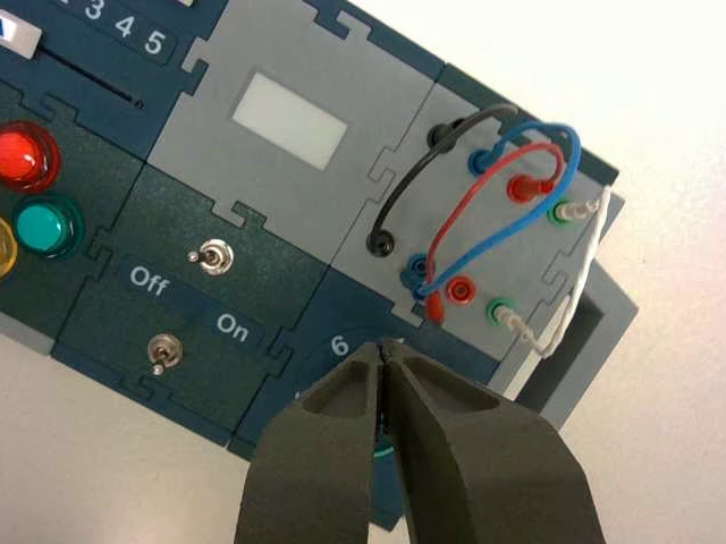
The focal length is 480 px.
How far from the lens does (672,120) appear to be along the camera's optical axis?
0.32m

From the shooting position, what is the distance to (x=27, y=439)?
33.0cm

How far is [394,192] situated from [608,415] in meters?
0.24

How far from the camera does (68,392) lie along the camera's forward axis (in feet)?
1.07

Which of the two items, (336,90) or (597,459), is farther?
(597,459)

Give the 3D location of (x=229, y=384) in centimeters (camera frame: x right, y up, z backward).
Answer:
(-6.7, -5.6, -23.9)

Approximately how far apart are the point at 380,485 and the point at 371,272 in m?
0.11

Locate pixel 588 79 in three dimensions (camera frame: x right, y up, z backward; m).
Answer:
(0.144, 0.124, -0.311)

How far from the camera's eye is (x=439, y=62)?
0.22 m

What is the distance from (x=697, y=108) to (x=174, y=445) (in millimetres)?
419

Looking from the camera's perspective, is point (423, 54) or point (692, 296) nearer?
point (423, 54)

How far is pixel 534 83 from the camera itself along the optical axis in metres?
0.31

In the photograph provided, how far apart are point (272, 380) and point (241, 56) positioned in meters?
0.15

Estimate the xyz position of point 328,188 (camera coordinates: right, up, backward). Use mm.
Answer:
(-17, 39, -228)

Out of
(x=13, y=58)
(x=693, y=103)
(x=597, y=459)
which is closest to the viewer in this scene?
(x=13, y=58)

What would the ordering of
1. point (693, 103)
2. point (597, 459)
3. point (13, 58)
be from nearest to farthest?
point (13, 58) → point (693, 103) → point (597, 459)

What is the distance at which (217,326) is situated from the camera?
235 mm

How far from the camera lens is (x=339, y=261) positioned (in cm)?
23.3

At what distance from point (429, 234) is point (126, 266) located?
0.15m

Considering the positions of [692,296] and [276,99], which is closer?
[276,99]

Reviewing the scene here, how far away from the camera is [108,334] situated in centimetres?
23.3

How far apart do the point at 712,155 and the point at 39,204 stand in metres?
0.40

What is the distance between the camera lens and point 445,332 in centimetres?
23.9
